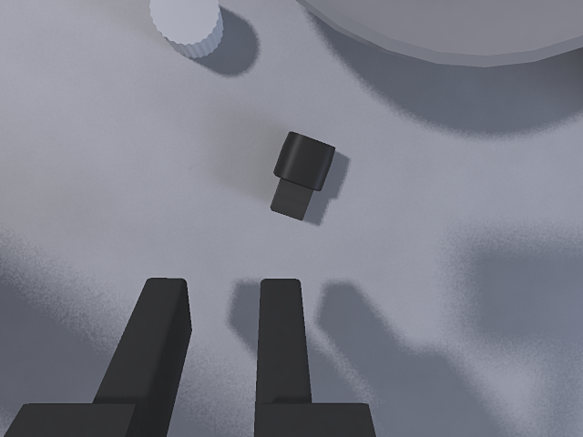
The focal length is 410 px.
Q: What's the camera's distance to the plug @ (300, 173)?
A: 153 millimeters
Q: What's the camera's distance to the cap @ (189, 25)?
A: 135 millimeters
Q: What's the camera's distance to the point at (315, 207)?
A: 174 millimeters
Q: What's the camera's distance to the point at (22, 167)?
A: 160 millimeters
